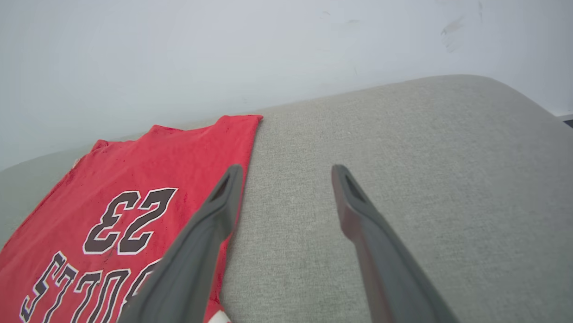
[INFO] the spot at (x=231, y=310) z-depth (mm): 179
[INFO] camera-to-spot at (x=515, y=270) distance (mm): 163
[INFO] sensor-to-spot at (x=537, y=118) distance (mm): 272
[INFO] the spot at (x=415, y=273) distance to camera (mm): 61
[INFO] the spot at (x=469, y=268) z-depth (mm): 170
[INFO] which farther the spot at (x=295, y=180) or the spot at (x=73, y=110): spot at (x=73, y=110)
